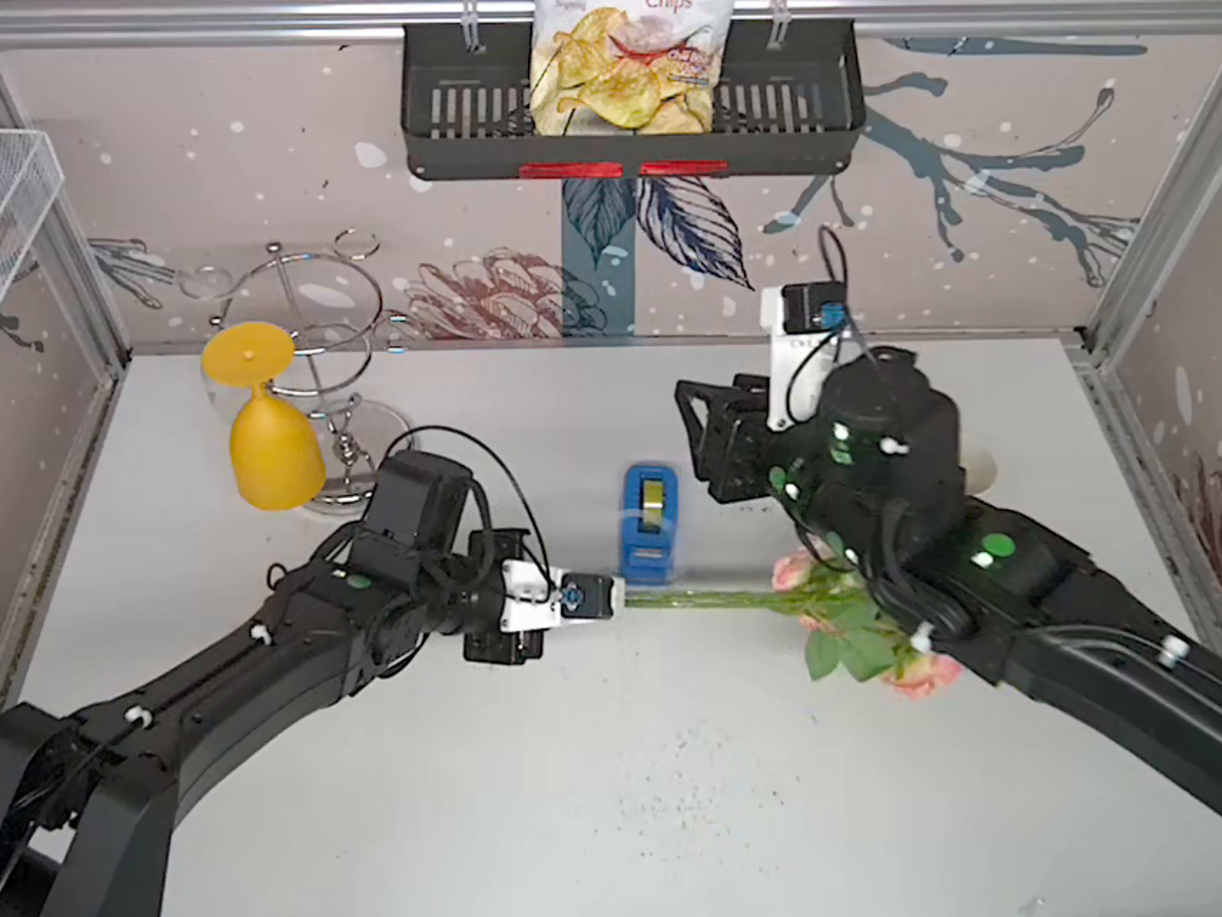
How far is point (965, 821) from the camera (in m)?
0.87
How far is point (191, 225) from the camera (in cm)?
114.9
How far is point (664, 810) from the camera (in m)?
0.88
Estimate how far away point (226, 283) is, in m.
0.97
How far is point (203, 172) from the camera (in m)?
1.10
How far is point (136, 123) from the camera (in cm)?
105.8
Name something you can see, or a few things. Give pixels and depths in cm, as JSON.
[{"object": "yellow upside-down wine glass", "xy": [276, 455], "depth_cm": 93.9}]
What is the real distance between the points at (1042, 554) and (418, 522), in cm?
37.5
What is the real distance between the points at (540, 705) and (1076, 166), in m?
0.79
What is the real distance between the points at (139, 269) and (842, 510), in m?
0.91
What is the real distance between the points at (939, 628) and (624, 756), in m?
0.44
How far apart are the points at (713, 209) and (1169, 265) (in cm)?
51.1
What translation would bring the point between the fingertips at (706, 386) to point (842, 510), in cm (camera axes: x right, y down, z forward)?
5.6, 7.8, -15.4
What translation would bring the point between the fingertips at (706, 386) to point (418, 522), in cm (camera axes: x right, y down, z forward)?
-20.0, 9.3, -6.4
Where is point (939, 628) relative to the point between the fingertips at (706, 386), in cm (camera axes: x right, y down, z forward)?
9.0, 13.4, -21.5
